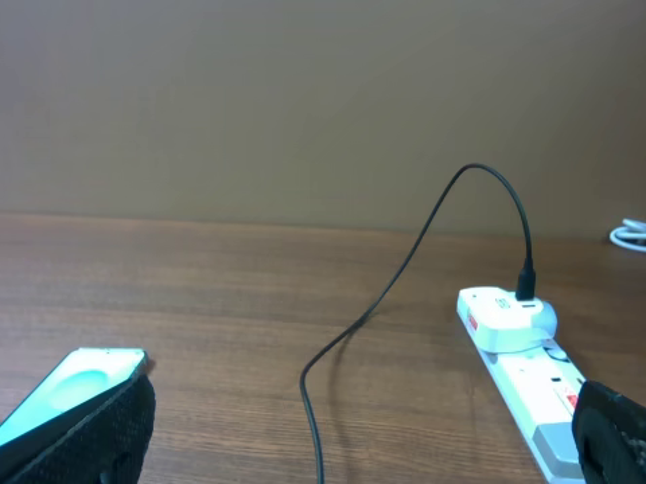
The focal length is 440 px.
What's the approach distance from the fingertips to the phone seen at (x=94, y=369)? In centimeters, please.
Roughly 20.6 centimeters
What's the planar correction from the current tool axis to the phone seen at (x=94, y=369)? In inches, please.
8.7 inches left; 6.8 inches down
